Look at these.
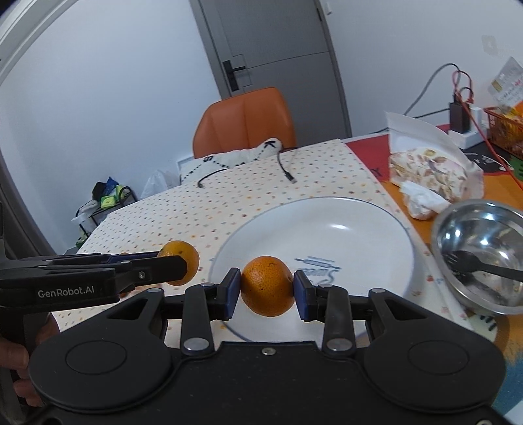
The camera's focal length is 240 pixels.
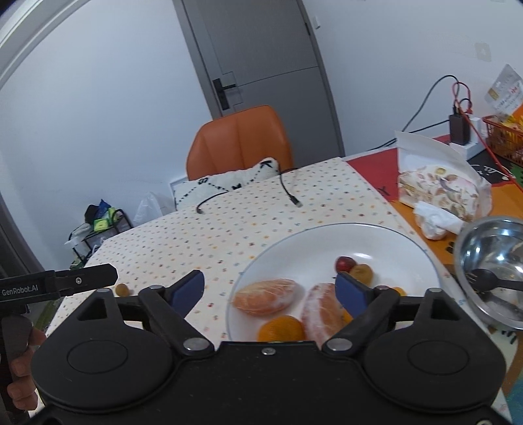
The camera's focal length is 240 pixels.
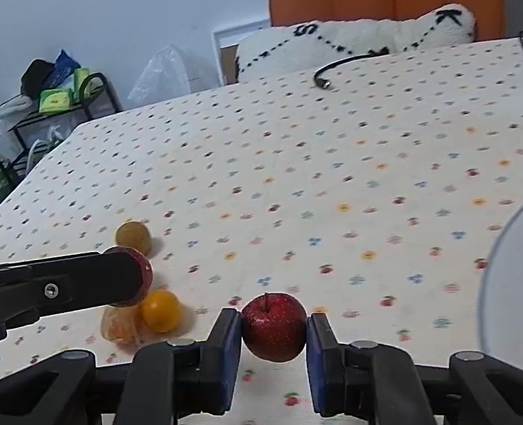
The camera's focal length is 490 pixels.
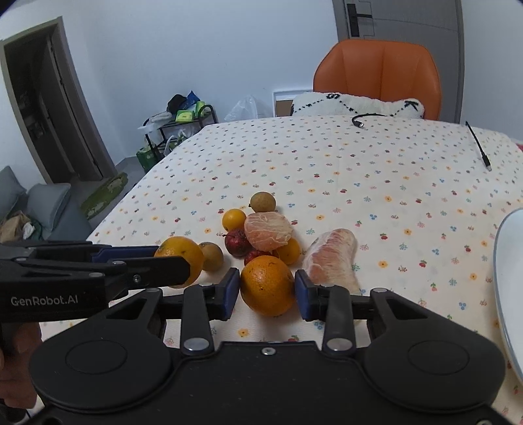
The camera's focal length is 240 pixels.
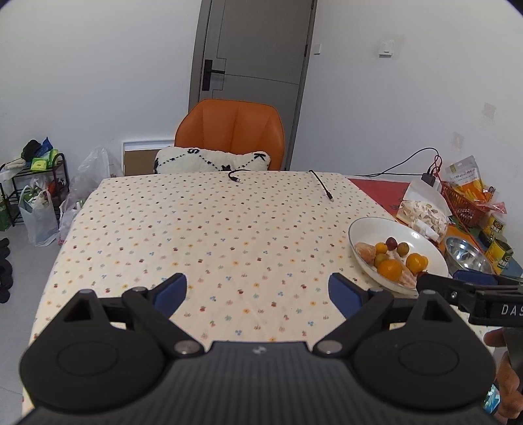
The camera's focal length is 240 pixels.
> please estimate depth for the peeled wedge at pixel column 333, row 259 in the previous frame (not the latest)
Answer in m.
0.18 meters.
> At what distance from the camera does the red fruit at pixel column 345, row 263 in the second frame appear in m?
0.25 meters.
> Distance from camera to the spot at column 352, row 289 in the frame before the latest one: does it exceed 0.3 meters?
Nope.
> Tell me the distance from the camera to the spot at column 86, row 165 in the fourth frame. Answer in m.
2.34 meters.
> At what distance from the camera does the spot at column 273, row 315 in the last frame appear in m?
0.28 meters.
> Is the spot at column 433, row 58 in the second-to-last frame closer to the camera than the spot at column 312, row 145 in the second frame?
Yep.
